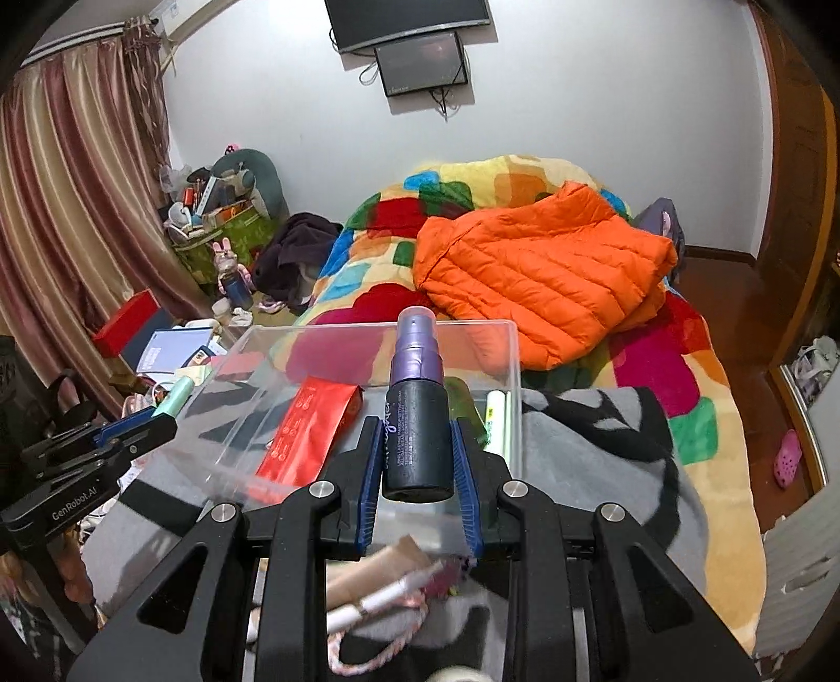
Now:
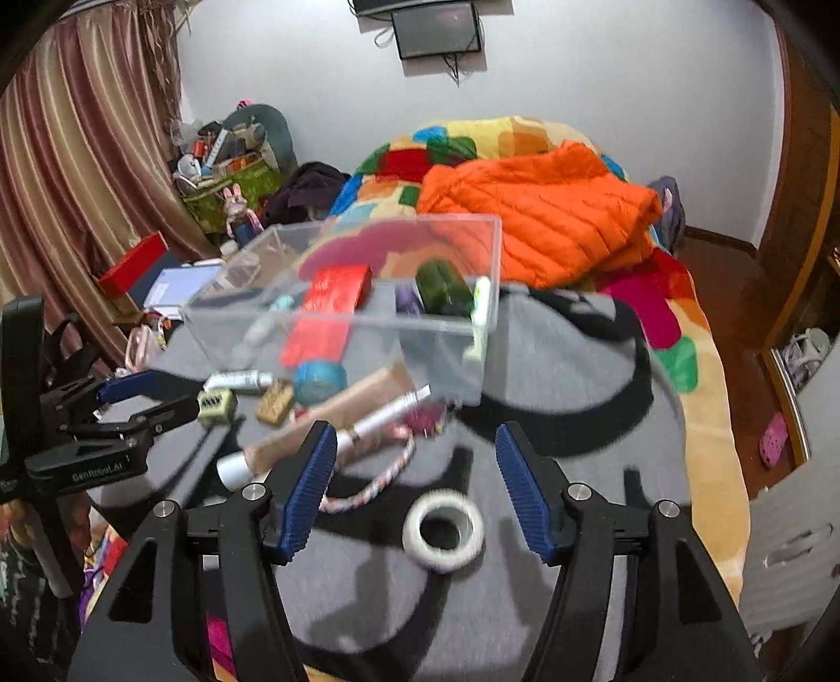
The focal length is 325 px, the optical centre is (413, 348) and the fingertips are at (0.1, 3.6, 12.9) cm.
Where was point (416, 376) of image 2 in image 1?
[424, 538]
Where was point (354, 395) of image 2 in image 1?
[360, 571]
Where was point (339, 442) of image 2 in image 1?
[348, 616]
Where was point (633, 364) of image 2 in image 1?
[661, 484]
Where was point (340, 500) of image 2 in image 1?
[354, 666]
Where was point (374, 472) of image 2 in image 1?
[386, 635]
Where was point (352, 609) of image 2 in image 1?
out of view
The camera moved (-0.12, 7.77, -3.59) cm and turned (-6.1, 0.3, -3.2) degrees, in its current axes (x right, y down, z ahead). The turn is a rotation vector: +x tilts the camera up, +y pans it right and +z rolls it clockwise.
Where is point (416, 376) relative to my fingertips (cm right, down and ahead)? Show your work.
In image 1: (424, 538)
Lens distortion: too large to triangulate
Estimated depth ≈ 21.3 cm
Right of the camera = (x − centre x) × depth ÷ focal length = (416 − 413) × 21.3 ÷ 325 = 0.2 cm
Down from the camera = (y − centre y) × depth ÷ focal length = (376 − 348) × 21.3 ÷ 325 = 1.8 cm
From the fingertips = (right, down, depth) − fingertips = (0.2, 1.8, 21.3) − (0.1, 3.6, 12.9) = (0.1, -1.8, 8.4) cm
Between the fingers? no
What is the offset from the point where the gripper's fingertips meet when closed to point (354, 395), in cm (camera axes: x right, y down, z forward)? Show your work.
In image 1: (360, 571)
Lens distortion: too large to triangulate
Estimated depth ≈ 19.5 cm
Right of the camera = (x − centre x) × depth ÷ focal length = (354 − 413) × 19.5 ÷ 325 = -3.5 cm
Down from the camera = (y − centre y) × depth ÷ focal length = (395 − 348) × 19.5 ÷ 325 = 2.8 cm
From the fingertips = (right, down, depth) − fingertips = (-3.5, 2.8, 19.5) − (0.1, 3.6, 12.9) = (-3.6, -0.8, 6.6) cm
Between the fingers? no
